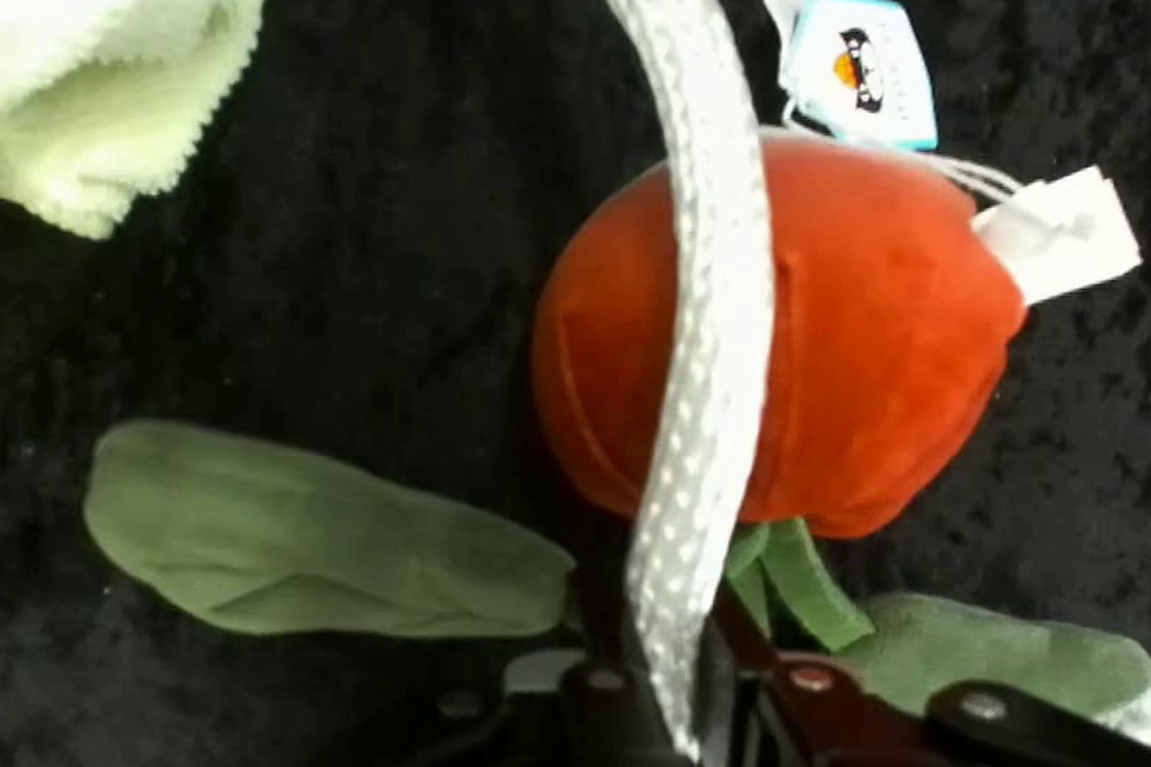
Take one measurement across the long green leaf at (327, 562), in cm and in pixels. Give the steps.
Real span ≈ 3.2 cm
Opposite edges: (313, 633), (348, 465)
Span in pixels = √((348 − 313)² + (633 − 465)²) = 172 px
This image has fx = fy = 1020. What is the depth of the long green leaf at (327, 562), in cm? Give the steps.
Distance from the camera = focal length × real span / span in pixels = 1020 × 3.2 / 172 = 19.0 cm
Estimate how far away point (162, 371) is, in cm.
19.6
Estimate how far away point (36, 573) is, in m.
0.193
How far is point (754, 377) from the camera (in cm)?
14.6
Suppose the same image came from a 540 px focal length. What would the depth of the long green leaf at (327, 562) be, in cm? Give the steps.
Distance from the camera = focal length × real span / span in pixels = 540 × 3.2 / 172 = 10.0 cm
